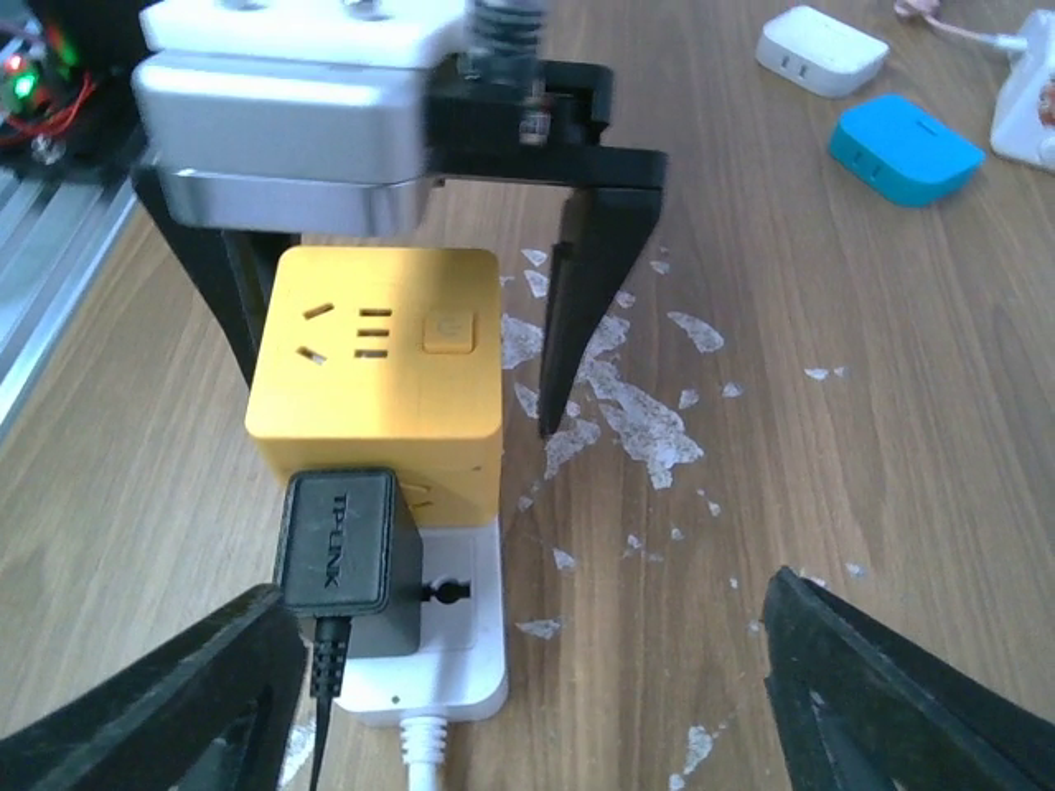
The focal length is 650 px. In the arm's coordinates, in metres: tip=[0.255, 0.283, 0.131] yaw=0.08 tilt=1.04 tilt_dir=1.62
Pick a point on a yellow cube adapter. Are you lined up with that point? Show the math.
Yellow cube adapter: at (379, 363)
Spot straight below the gripper: (514, 722)
Offset right in the picture ~ -0.036 m
Offset up in the picture ~ 0.068 m
Picture right, in the arm's axes = (cos(yaw), sin(yaw)) = (cos(0.08), sin(0.08)) = (0.997, 0.080)
Picture up, in the arm's axes = (-sin(yaw), cos(yaw)) = (-0.080, 0.997)
Move = offset right * picture right + offset up * picture up = -0.036 * (0.997, 0.080) + 0.068 * (-0.080, 0.997) = (-0.041, 0.065) m
Target = tip + move = (0.255, 0.283) + (-0.041, 0.065) = (0.214, 0.348) m
Distance to move = sqrt((-0.041)**2 + 0.065**2) = 0.077 m
Lined up (within 0.02 m)? 0.077 >= 0.02, so no
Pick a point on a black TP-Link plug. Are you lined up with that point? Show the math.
Black TP-Link plug: at (350, 542)
Spot straight below the gripper: (514, 722)
Offset right in the picture ~ -0.039 m
Offset up in the picture ~ 0.027 m
Picture right, in the arm's axes = (cos(yaw), sin(yaw)) = (cos(0.08), sin(0.08)) = (0.997, 0.080)
Picture up, in the arm's axes = (-sin(yaw), cos(yaw)) = (-0.080, 0.997)
Move = offset right * picture right + offset up * picture up = -0.039 * (0.997, 0.080) + 0.027 * (-0.080, 0.997) = (-0.041, 0.024) m
Target = tip + move = (0.255, 0.283) + (-0.041, 0.024) = (0.214, 0.307) m
Distance to move = sqrt((-0.041)**2 + 0.024**2) = 0.048 m
Lined up (within 0.02 m)? 0.048 >= 0.02, so no
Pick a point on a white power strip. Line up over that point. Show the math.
White power strip: at (455, 679)
Spot straight below the gripper: (514, 722)
Offset right in the picture ~ -0.017 m
Offset up in the picture ~ 0.007 m
Picture right, in the arm's axes = (cos(yaw), sin(yaw)) = (cos(0.08), sin(0.08)) = (0.997, 0.080)
Picture up, in the arm's axes = (-sin(yaw), cos(yaw)) = (-0.080, 0.997)
Move = offset right * picture right + offset up * picture up = -0.017 * (0.997, 0.080) + 0.007 * (-0.080, 0.997) = (-0.018, 0.006) m
Target = tip + move = (0.255, 0.283) + (-0.018, 0.006) = (0.237, 0.289) m
Distance to move = sqrt((-0.018)**2 + 0.006**2) = 0.019 m
Lined up to begin with (within 0.02 m)? 0.019 < 0.02, so yes
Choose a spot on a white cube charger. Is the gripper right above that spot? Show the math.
White cube charger: at (815, 50)
Spot straight below the gripper: (514, 722)
Offset right in the picture ~ 0.172 m
Offset up in the picture ~ 0.348 m
Picture right, in the arm's axes = (cos(yaw), sin(yaw)) = (cos(0.08), sin(0.08)) = (0.997, 0.080)
Picture up, in the arm's axes = (-sin(yaw), cos(yaw)) = (-0.080, 0.997)
Move = offset right * picture right + offset up * picture up = 0.172 * (0.997, 0.080) + 0.348 * (-0.080, 0.997) = (0.144, 0.361) m
Target = tip + move = (0.255, 0.283) + (0.144, 0.361) = (0.399, 0.644) m
Distance to move = sqrt(0.144**2 + 0.361**2) = 0.389 m
Lined up (within 0.02 m)? 0.389 >= 0.02, so no
